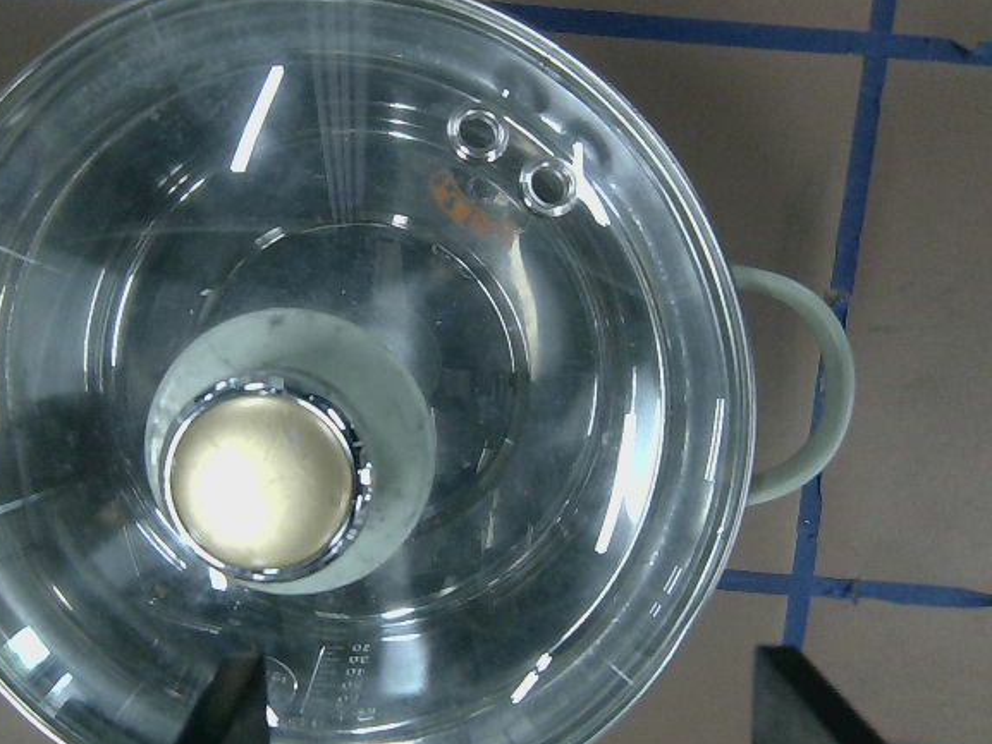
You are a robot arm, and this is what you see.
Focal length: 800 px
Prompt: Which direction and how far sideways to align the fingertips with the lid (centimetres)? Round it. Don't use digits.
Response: Four centimetres left

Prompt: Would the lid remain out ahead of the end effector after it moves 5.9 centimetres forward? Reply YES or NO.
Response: NO

